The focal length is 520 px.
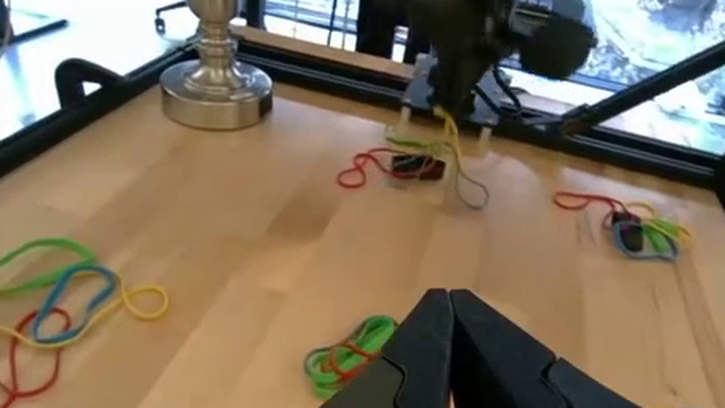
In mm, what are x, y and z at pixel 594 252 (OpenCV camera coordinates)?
(229, 47, 499)

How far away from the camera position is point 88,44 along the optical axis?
293.5 cm

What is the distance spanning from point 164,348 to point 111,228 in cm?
14.1

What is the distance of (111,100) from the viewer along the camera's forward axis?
601 mm

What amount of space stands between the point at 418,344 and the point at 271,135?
546 millimetres

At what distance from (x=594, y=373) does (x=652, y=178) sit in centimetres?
36.6

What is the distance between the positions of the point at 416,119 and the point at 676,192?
1.099 feet

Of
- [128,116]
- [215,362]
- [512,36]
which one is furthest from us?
[128,116]

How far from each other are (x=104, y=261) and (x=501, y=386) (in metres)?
0.408

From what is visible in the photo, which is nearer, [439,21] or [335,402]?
[335,402]

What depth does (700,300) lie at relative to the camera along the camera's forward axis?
1.511ft

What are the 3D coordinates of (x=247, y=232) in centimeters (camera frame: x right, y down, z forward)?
(-10.0, 2.6, 45.8)

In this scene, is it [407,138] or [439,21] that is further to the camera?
[407,138]

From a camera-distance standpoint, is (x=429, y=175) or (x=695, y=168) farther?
(x=695, y=168)

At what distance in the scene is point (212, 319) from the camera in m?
0.377

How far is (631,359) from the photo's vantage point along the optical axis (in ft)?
1.286

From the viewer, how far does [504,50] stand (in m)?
0.420

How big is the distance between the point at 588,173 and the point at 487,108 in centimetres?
15.3

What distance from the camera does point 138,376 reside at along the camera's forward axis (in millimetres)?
331

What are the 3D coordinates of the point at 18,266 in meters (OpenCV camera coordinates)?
(-0.257, 0.047, 0.394)

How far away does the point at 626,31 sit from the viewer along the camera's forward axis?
10.431ft

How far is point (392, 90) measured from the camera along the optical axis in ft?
2.319

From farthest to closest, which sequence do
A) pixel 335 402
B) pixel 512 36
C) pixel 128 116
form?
pixel 128 116 → pixel 512 36 → pixel 335 402
